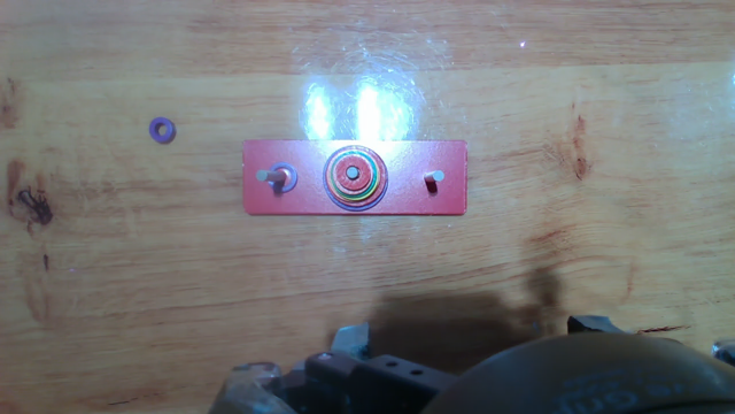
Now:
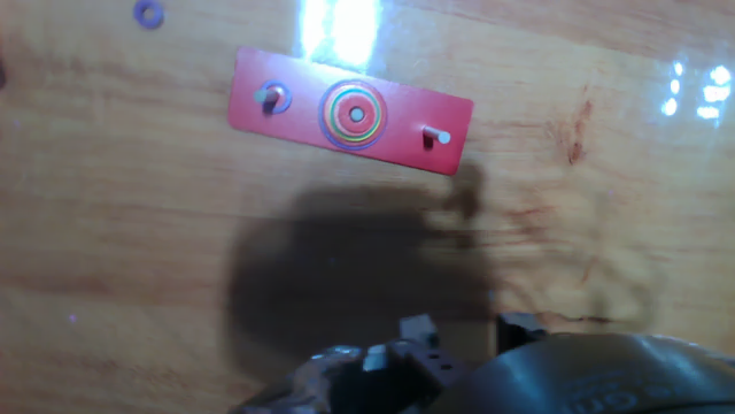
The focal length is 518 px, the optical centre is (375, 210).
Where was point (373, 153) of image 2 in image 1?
[382, 209]
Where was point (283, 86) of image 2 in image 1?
[288, 166]
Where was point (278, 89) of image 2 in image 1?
[284, 170]
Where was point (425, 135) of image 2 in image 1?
[427, 181]
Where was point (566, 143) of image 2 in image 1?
[569, 160]
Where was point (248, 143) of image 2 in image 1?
[267, 225]
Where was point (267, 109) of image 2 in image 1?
[277, 190]
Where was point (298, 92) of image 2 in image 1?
[301, 168]
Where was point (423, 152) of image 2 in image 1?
[429, 198]
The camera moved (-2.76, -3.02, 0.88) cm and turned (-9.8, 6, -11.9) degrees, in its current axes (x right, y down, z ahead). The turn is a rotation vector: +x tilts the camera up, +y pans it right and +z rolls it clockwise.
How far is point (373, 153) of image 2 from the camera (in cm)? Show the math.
In image 1: (382, 209)
Lens distortion: small
With the camera's turn undone = (382, 209) rotated by (9.8, -6, 11.9) degrees = (337, 116)
Shift in y = 116 - 153 = -37 px
Pixels from centre = 116 - 210 = -94 px
Depth = (focal length * move down - pixels from centre * move ahead) / shift = (518 * (-3.02) - (-94) * 0.88) / (-37) = (-1564.36 - (-82.72)) / (-37) = -1481.64 / (-37) = 40.0 cm
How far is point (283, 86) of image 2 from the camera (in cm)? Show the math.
In image 1: (288, 166)
Lens distortion: small
With the camera's turn undone = (288, 166) rotated by (9.8, -6, 11.9) degrees = (249, 49)
Shift in y = 49 - 86 = -37 px
Pixels from centre = 49 - 210 = -161 px
Depth = (focal length * move down - pixels from centre * move ahead) / shift = (518 * (-3.02) - (-161) * 0.88) / (-37) = (-1564.36 - (-141.68)) / (-37) = -1422.68 / (-37) = 38.5 cm
